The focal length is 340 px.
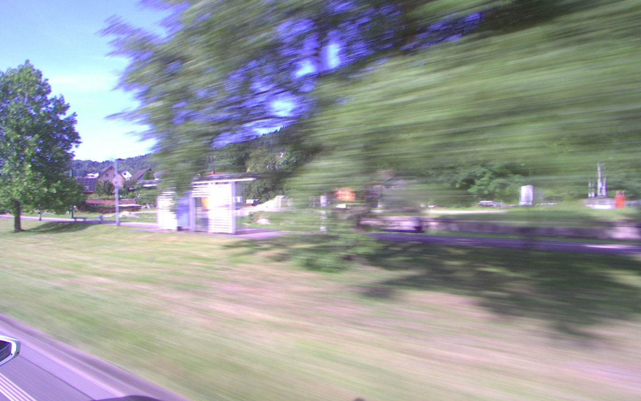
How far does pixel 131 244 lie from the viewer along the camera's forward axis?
1543 cm

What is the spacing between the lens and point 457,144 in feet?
9.09

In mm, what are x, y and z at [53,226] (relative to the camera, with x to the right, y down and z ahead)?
(-22167, 2083, 28147)

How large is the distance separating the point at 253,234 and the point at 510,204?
14719 mm

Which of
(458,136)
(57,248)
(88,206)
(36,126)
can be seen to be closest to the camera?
(458,136)

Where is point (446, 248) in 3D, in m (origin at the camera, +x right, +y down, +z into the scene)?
(4.18, 1.55, 11.19)

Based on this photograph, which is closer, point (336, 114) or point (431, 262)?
point (336, 114)

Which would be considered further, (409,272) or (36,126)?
(36,126)

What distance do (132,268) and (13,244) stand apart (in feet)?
34.6

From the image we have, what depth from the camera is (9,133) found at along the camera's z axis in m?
22.9

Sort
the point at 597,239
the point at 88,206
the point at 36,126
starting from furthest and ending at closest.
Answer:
the point at 88,206 → the point at 36,126 → the point at 597,239

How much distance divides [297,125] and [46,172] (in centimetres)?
2816

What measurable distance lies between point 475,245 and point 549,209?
10.6 meters

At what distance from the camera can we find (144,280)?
24.1 ft

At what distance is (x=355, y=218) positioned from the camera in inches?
362

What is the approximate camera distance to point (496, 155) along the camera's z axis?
2.20 metres

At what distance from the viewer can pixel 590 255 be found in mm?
9478

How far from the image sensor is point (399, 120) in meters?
3.03

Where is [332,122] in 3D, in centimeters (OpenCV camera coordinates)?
(14, -87, 399)

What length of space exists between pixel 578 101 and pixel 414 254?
9.16 metres

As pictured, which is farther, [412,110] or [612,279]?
[612,279]

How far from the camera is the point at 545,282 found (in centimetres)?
741

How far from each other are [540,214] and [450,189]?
77 centimetres
